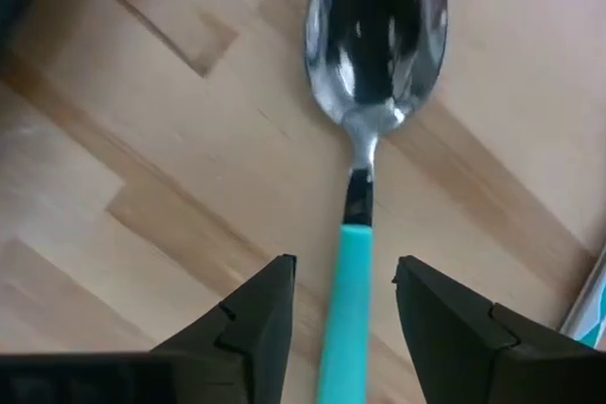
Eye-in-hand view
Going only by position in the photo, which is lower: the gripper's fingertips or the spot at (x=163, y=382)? the spot at (x=163, y=382)
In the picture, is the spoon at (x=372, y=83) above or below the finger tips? above
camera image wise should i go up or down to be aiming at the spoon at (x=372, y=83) up
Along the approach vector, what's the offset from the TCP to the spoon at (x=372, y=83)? 27 mm
